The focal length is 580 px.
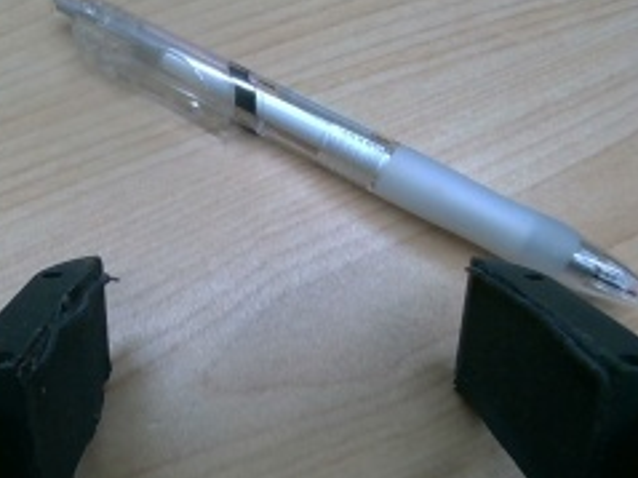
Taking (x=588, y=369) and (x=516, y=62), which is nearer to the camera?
(x=588, y=369)

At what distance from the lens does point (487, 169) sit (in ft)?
0.458

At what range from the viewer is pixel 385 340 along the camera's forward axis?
0.113 metres

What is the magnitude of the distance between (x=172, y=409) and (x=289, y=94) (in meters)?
0.073

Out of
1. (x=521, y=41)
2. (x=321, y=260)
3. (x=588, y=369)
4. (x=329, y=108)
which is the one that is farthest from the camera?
(x=521, y=41)

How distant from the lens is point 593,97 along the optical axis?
6.16 inches

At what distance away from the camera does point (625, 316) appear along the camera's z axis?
0.123 meters

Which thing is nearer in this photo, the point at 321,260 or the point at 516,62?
the point at 321,260

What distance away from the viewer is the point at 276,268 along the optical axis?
0.118 metres

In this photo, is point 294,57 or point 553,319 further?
point 294,57

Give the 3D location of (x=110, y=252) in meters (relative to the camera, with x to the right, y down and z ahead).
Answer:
(-0.043, 0.003, 0.115)

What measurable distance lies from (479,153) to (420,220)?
2.5 centimetres

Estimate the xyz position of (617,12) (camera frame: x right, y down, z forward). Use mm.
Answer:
(81, -62, 176)

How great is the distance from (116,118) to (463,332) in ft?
0.301

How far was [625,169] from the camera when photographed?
0.144 metres

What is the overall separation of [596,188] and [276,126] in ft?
0.238

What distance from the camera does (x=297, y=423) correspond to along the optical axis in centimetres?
10.2

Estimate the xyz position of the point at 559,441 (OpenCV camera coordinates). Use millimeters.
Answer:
(29, 25, 74)

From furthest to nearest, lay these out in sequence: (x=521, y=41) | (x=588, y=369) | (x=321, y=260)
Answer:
(x=521, y=41) → (x=321, y=260) → (x=588, y=369)

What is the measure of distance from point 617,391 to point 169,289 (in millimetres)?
77

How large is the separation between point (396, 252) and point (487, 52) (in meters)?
0.069

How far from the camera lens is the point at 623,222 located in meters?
0.135

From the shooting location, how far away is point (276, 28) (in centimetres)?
15.8
